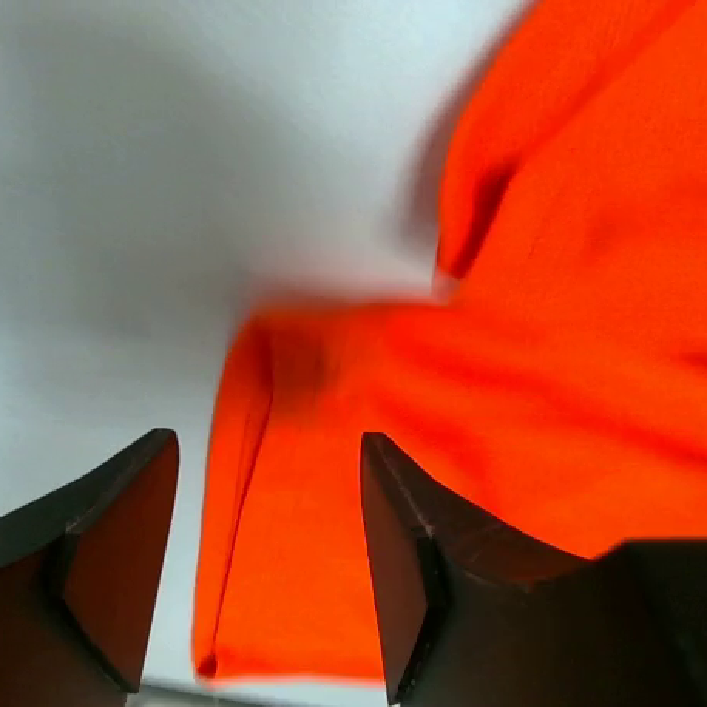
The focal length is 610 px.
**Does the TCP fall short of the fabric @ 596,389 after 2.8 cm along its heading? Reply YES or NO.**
YES

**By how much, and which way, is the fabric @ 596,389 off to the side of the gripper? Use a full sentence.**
The side offset from the fingertips to the fabric @ 596,389 works out to 4.1 in to the right.

